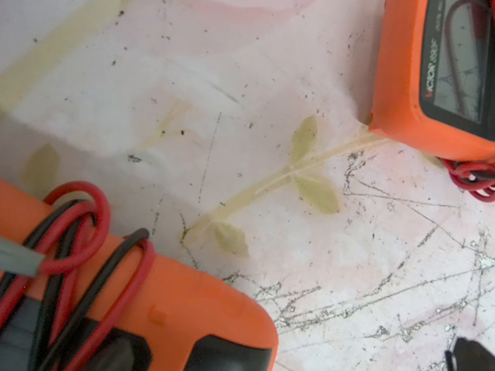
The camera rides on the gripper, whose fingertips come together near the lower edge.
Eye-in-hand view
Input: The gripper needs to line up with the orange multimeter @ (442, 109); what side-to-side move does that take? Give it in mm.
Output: 66 millimeters right.
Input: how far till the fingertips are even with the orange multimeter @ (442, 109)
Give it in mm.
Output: 85 millimeters.
